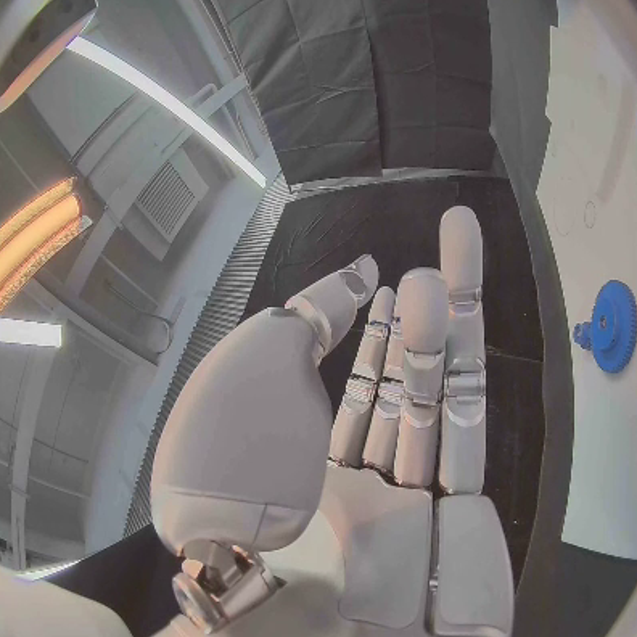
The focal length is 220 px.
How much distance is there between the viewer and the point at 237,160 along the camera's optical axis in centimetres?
151.4

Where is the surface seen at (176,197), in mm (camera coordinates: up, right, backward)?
(885, -1250, -1588)

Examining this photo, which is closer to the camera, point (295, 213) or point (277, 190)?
point (295, 213)

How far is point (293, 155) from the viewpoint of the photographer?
125.3 cm

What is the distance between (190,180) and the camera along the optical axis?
66.00 inches

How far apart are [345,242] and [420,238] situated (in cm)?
36.2

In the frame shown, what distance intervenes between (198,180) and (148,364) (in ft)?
4.575

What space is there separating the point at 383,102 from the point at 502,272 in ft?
2.973

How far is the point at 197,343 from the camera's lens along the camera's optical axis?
116.7 cm

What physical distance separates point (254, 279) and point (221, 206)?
1214mm

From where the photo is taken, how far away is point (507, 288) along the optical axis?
678mm

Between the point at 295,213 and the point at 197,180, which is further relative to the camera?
the point at 197,180

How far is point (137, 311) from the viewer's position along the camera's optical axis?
142.7 centimetres

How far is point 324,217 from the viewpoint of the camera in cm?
120.5

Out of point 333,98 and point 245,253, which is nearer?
point 333,98

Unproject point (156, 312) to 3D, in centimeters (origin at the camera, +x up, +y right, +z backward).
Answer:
(6.2, -137.9, -155.7)

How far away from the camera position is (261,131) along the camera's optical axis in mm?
2271
